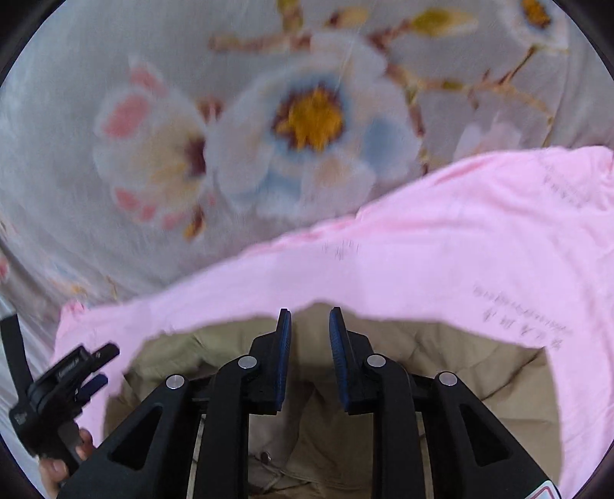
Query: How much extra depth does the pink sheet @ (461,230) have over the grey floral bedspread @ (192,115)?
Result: 44 mm.
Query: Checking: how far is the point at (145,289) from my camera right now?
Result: 366 mm.
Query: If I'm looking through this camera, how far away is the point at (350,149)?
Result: 217 mm.
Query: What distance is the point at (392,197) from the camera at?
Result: 257 mm.
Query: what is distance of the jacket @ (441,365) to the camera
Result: 128 mm.
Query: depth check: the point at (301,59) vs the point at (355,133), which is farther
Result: The point at (355,133).
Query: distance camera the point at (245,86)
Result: 154 mm.
